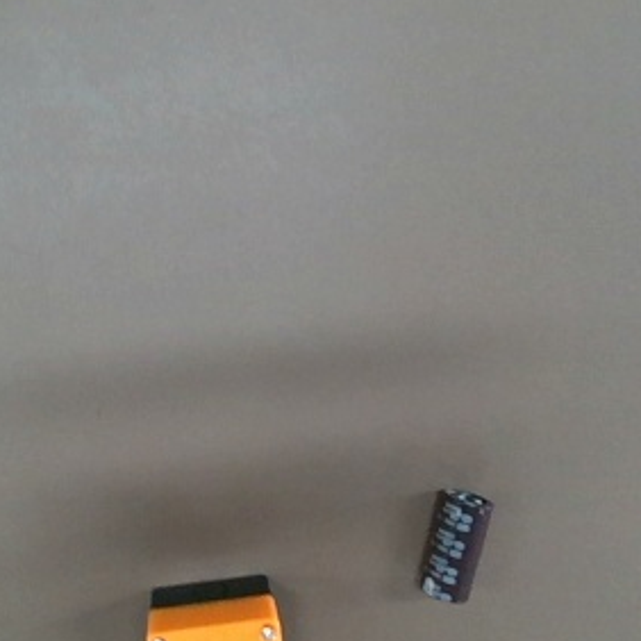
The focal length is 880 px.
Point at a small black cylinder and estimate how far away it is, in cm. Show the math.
Location: (460, 512)
Opposite edges: (440, 601), (467, 491)
Apparent span = sqrt((467 - 440)^2 + (601 - 491)^2) = 113 px
True span: about 6.7 cm
Distance from the camera = focal length * true span / apparent span = 880 * 6.7 / 113 = 52.2 cm
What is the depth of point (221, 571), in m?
0.532
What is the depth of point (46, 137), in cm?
48.1
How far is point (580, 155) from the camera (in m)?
0.503
